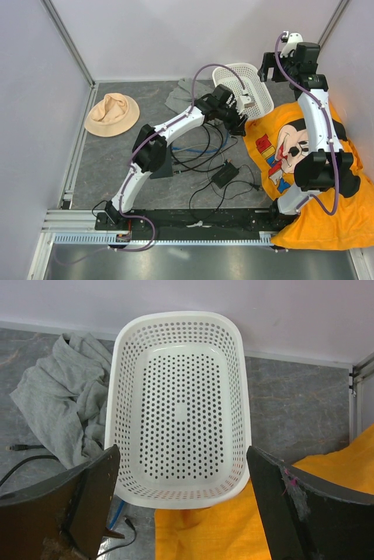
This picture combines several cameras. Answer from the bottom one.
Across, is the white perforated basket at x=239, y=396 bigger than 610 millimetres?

No.

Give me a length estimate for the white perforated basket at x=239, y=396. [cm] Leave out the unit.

36.2

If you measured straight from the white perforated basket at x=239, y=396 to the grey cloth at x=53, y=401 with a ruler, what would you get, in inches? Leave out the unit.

15.2

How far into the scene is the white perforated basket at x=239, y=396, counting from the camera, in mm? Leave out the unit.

409

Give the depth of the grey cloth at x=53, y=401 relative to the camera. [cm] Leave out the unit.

48.3

